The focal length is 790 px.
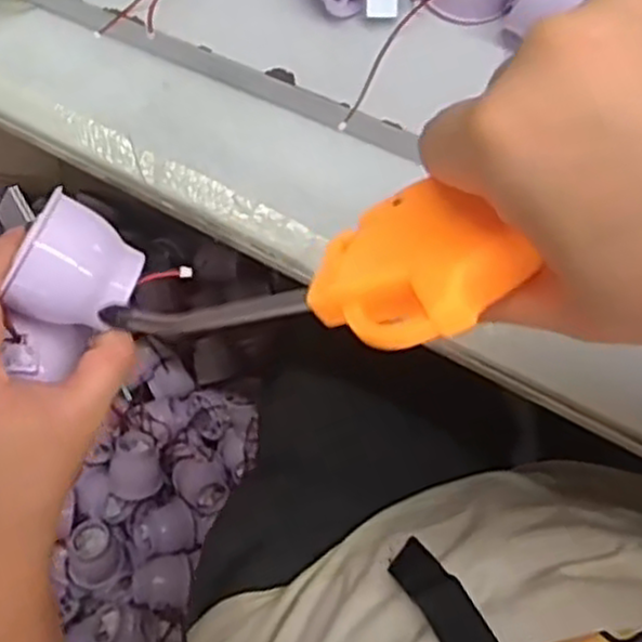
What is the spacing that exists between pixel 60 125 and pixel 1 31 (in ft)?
0.246

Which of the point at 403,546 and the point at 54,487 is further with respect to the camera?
the point at 403,546

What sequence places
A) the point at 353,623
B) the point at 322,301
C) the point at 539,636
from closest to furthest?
the point at 322,301 < the point at 539,636 < the point at 353,623

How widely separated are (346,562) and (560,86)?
0.393 metres

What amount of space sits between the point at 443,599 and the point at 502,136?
1.033 ft

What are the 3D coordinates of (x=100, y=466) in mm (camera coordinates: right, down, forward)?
(-243, 153, 888)

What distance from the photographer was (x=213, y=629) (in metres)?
0.556

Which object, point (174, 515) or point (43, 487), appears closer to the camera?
point (43, 487)

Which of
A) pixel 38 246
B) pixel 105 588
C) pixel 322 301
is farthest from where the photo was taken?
pixel 105 588

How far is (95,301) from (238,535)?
1.074ft

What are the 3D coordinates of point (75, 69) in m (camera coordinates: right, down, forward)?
(-0.151, -0.154, 0.458)

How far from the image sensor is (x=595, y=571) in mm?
442

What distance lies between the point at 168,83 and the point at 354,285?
283mm

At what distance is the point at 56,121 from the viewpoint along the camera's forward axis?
45.1cm

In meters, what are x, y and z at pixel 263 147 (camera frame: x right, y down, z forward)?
(-0.033, -0.101, 0.444)

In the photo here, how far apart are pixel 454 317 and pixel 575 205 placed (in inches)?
1.97

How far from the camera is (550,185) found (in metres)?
0.168

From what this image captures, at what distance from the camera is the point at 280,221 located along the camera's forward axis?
43.7cm

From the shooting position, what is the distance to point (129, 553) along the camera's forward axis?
906 mm

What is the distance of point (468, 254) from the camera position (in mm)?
205

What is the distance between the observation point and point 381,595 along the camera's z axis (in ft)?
1.540

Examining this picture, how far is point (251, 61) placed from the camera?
425mm

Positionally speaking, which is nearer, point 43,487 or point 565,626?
point 43,487
